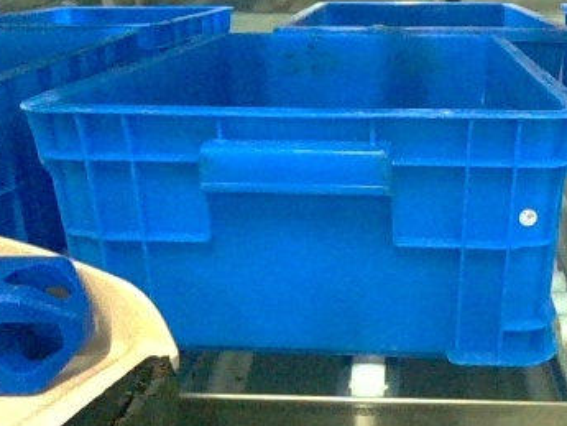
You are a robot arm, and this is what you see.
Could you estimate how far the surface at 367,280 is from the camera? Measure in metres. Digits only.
0.394
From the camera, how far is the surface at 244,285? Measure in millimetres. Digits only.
410
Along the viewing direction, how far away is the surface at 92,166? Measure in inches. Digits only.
15.6
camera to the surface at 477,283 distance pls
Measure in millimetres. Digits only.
382
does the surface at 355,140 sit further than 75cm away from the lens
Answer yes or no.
no
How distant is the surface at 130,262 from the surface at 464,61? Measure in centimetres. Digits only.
47.9
